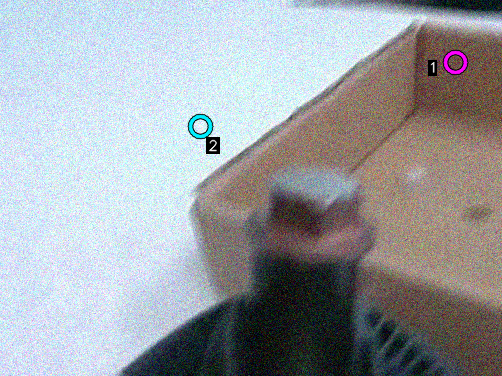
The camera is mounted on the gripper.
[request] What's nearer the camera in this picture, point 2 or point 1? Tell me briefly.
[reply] Point 1, by the look of it.
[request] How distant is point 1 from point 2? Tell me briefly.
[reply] Straight line: 0.138 m.
